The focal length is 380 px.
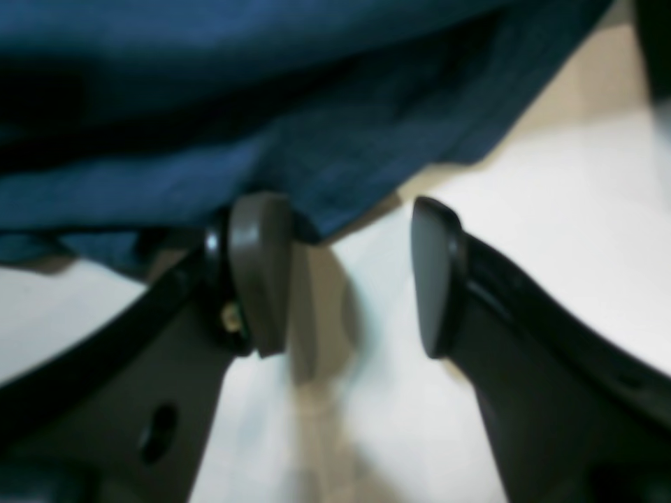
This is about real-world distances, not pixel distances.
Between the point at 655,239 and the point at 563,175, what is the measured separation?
0.112 feet

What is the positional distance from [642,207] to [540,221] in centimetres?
3.1

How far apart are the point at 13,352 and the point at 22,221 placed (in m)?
0.047

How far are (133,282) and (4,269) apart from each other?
4.8 cm

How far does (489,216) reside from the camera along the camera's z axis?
0.388ft

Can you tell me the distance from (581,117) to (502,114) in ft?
0.081

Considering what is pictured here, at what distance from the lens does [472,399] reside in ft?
0.397

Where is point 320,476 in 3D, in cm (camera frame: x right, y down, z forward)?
(-0.5, 7.5, 12.7)

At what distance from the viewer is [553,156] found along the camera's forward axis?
11.5cm

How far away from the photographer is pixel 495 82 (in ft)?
0.372

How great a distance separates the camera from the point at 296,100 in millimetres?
118

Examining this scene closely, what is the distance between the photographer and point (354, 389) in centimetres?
12.5

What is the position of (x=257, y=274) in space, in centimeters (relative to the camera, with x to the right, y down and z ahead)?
(-1.6, 0.5, 7.9)

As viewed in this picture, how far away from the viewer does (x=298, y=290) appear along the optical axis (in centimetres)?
12.5

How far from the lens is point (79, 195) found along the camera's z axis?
0.117 meters

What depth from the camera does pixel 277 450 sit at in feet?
0.421

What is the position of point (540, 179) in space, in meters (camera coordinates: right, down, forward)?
(0.064, -0.022, 0.116)

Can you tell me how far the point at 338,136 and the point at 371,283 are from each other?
0.156ft
